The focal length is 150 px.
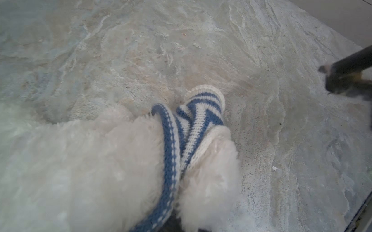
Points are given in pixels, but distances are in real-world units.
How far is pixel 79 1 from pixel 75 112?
30.6 cm

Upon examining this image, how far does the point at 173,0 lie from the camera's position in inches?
16.22

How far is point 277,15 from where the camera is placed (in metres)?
0.404

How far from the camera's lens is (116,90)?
26.7cm

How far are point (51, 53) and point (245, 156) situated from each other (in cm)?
39.0

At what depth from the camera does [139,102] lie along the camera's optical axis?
0.258m

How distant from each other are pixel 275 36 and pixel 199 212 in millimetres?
418

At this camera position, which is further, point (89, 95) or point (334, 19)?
point (334, 19)

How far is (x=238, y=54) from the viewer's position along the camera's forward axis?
0.325 m

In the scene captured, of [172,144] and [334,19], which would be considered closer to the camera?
[172,144]

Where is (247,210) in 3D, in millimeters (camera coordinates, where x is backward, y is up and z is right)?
(-187, -114, 80)

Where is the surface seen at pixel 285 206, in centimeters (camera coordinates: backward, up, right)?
(-19.0, -11.3, 13.1)

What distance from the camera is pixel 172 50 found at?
0.323 m

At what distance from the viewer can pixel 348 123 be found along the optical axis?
25.6 cm

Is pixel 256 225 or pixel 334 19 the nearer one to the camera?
pixel 256 225

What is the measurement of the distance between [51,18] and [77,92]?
0.219m

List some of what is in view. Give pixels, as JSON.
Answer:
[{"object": "blue-and-white striped shirt", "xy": [199, 119]}]

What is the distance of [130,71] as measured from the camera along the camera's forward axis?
0.290 metres
